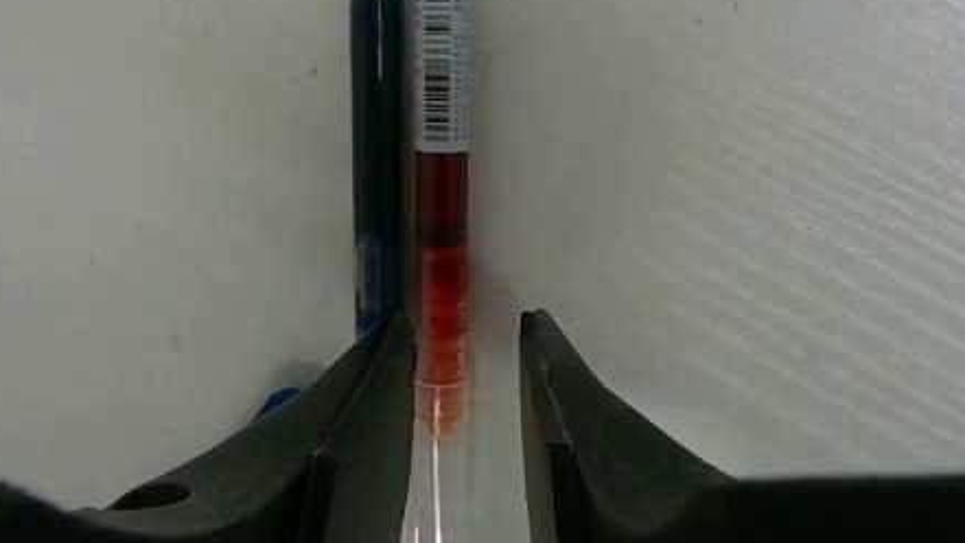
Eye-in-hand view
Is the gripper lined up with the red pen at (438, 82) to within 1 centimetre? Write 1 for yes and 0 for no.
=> 0
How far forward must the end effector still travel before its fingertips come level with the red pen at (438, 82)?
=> 3.1 centimetres
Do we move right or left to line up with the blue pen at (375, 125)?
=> Left
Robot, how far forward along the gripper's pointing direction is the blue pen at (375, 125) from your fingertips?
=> 2.7 centimetres
